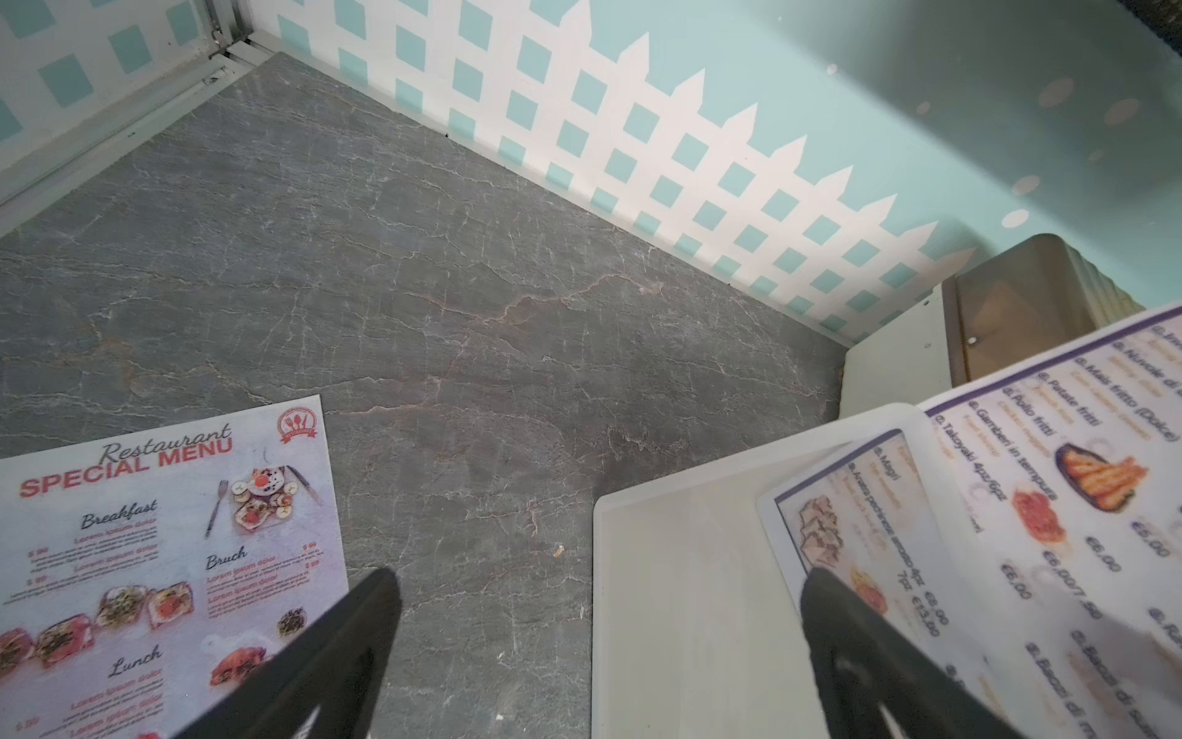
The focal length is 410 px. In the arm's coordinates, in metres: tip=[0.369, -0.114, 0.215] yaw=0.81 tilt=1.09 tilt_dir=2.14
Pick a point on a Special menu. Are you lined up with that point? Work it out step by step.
Special menu: at (160, 544)
Spot straight below the gripper: (460, 622)
Gap right in the image ≈ -0.159 m
Gap up in the image ≈ 0.032 m
Image right, in the arm's axes = (cos(yaw), sin(yaw)) = (cos(0.81), sin(0.81)) = (0.689, 0.724)
Image up, in the arm's axes = (-sin(yaw), cos(yaw)) = (-0.724, 0.689)
Move = gap right · image right + gap up · image up = -0.159 · (0.689, 0.724) + 0.032 · (-0.724, 0.689) = (-0.133, -0.093) m
Goal = tip + move = (0.369, -0.114) + (-0.133, -0.093) = (0.236, -0.207) m
Length of the move = √((-0.133)² + (-0.093)²) = 0.162 m
Lined up (within 0.02 m)? 0.162 ≥ 0.02, so no
